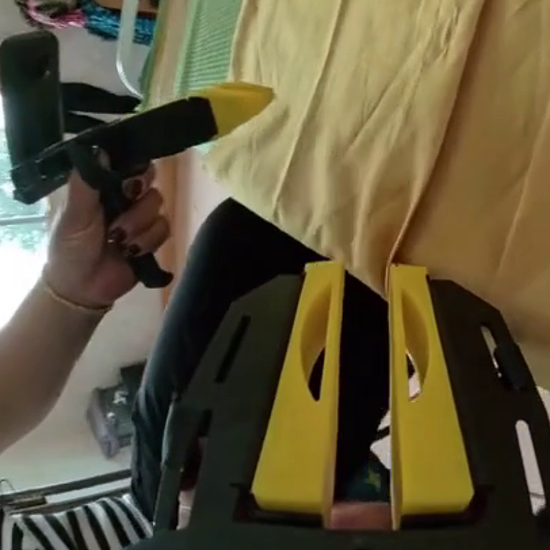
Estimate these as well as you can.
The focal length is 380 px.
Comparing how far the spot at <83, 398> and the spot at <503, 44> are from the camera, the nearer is the spot at <503, 44>.
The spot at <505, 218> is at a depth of 13.3 centimetres.
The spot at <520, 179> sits 12.6 centimetres from the camera.
